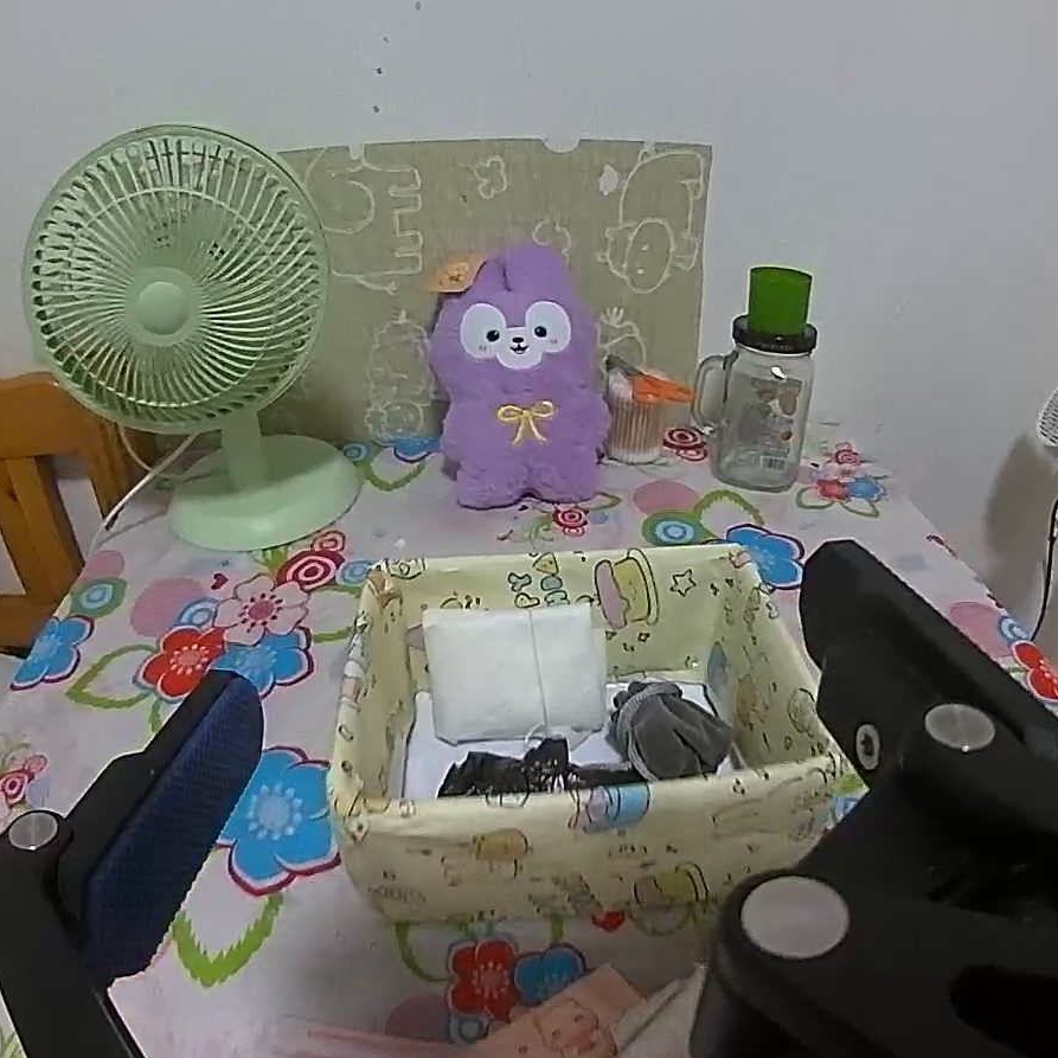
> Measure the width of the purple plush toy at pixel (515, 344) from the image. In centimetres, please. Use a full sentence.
The purple plush toy at pixel (515, 344) is approximately 12.5 centimetres in width.
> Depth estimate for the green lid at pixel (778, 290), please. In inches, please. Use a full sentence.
Along the camera's viewing axis, the green lid at pixel (778, 290) is 21.9 inches out.
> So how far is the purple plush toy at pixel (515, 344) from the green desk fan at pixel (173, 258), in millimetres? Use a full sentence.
As the crow flies, the purple plush toy at pixel (515, 344) to the green desk fan at pixel (173, 258) is 284 millimetres.
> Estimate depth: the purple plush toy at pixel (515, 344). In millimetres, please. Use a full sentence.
From the viewpoint of this photo, the purple plush toy at pixel (515, 344) is 590 millimetres away.
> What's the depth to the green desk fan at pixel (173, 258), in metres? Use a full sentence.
The depth of the green desk fan at pixel (173, 258) is 0.394 metres.
